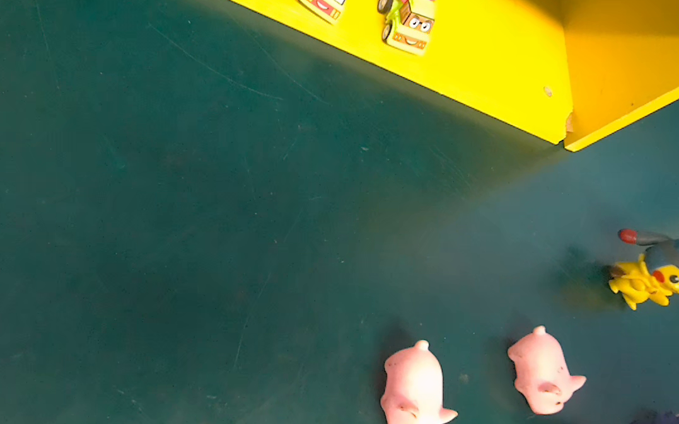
what's the real distance the surface at [218, 104] to the surface at [673, 150]
(in mm) Roughly is fine. -> 464 mm
what's the real distance the surface at [457, 260] to the surface at [592, 380]
(in mm) Roughly is fine. -> 131 mm
what's the real distance the surface at [497, 247] to the surface at [677, 334]
(in mm) Roughly is fine. -> 195 mm
what depth is the surface at [592, 380] at
(in mm) Roughly is fine. -> 310 mm
Which is farther from the spot the photo was taken from, the surface at [673, 150] or the surface at [497, 247]? -> the surface at [673, 150]
Which is farther away in this picture, the surface at [637, 177] or the surface at [457, 260]? -> the surface at [637, 177]
What distance is the surface at [218, 104] from the camera at, in mm? Roughly is fine. -> 239 mm
The surface at [677, 334] is how far from the camera, in mm? Roughly is fine. -> 371 mm
